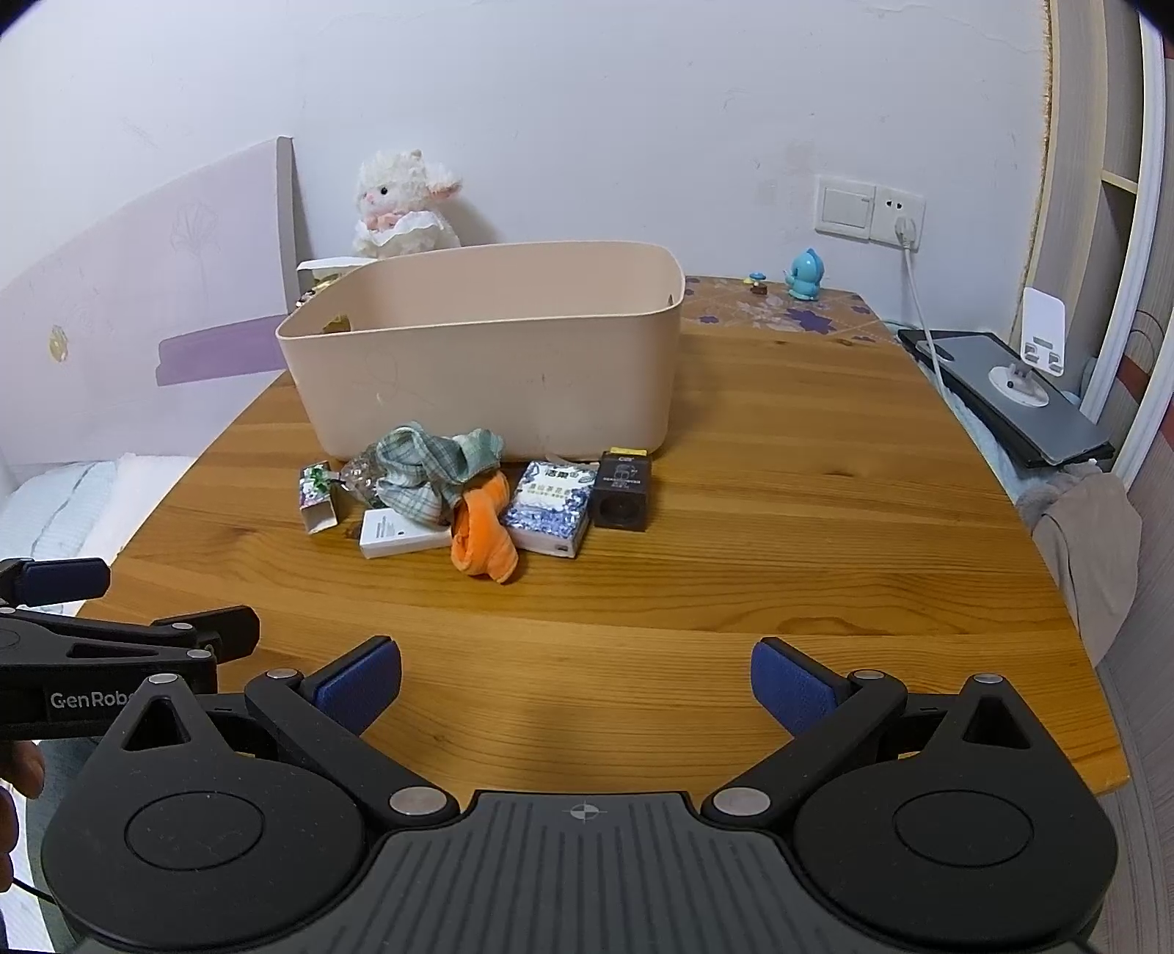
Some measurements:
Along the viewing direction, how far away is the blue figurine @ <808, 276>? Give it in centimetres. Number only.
65.7

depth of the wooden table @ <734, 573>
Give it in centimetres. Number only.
32.2

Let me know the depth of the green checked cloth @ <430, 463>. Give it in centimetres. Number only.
30.5

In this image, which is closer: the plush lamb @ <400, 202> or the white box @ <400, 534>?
white box

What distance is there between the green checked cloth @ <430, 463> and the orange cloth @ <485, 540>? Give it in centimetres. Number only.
5.5

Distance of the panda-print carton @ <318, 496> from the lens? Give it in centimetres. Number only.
35.5

